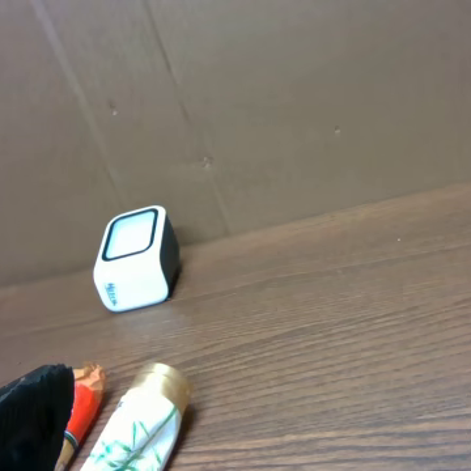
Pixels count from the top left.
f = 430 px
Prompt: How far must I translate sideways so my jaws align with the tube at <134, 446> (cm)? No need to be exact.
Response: 9 left

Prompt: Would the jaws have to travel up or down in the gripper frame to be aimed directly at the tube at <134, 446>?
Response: down

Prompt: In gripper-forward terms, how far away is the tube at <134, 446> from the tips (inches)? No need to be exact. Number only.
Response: 5

